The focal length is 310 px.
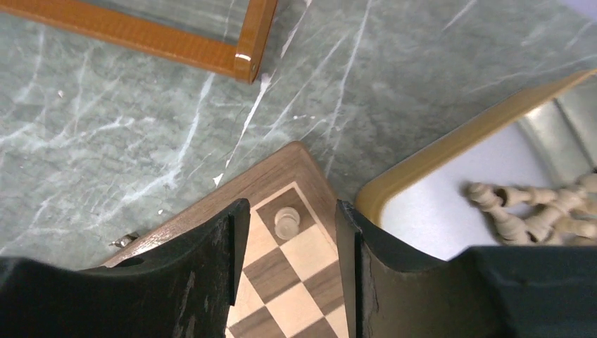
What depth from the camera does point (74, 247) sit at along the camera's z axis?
0.759 ft

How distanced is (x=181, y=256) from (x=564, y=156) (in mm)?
292

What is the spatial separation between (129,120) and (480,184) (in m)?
0.269

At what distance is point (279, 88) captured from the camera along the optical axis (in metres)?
0.233

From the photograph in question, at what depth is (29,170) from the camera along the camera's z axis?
227mm

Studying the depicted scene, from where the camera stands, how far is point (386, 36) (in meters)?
0.235

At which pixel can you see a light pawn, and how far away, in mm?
(286, 222), 204 mm

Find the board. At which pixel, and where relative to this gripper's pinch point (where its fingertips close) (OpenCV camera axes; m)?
(271, 176), offset (-0.017, -0.013, 0.062)

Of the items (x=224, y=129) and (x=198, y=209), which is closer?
(x=198, y=209)

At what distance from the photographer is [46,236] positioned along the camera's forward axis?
230mm

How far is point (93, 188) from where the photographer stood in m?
0.230

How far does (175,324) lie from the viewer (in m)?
0.067

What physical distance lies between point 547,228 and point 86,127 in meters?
0.356

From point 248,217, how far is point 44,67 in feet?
0.678

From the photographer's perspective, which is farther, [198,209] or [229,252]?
[198,209]

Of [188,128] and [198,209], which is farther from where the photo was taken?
[188,128]

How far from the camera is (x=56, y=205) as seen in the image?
0.752 feet

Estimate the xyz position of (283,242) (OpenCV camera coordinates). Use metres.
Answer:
(-0.014, 0.052, 0.213)

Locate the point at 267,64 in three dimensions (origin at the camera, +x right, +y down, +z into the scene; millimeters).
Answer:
(-28, -78, 232)
